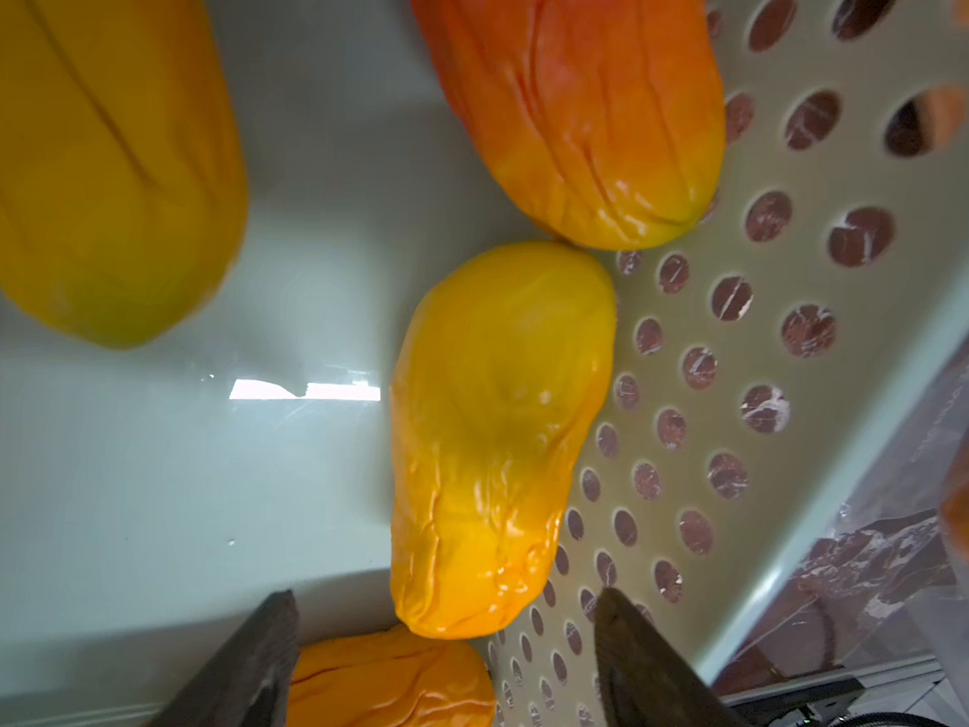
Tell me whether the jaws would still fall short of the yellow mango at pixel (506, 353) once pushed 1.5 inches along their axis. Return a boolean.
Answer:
False
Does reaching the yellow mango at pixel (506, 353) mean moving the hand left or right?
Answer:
Right.
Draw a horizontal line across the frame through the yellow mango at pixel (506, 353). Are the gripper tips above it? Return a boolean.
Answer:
False.
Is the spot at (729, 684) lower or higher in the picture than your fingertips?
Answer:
Lower.
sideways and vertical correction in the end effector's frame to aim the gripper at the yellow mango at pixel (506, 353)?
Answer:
0.5 inches to the right, 2.0 inches up.
